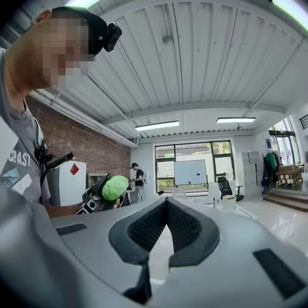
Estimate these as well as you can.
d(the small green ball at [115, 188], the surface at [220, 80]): 2.13 m.
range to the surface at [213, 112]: 2.09 m.
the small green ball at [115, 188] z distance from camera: 0.27 m.
